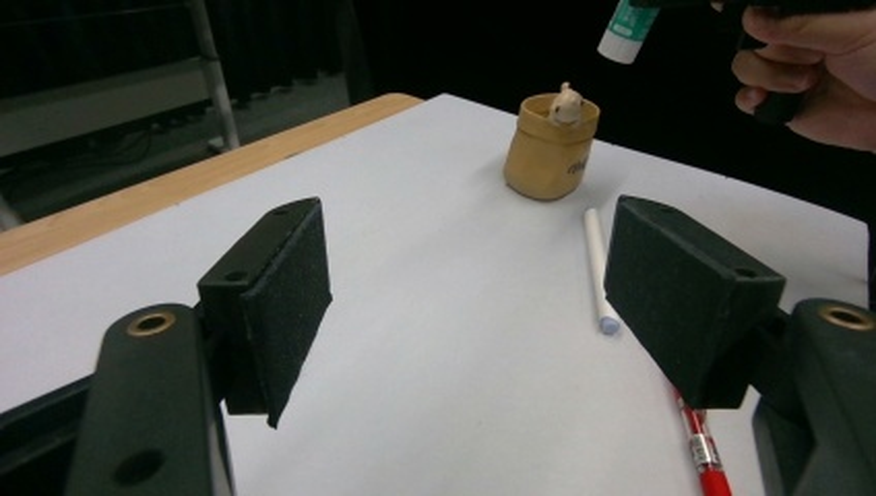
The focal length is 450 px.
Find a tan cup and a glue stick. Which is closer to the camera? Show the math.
Tan cup: pixel (548, 151), depth ≈ 39.9 cm
Glue stick: pixel (631, 21), depth ≈ 28.0 cm
Depths: 28.0 < 39.9
Answer: glue stick
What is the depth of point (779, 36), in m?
0.253
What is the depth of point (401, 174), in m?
0.459
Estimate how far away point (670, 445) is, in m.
0.237
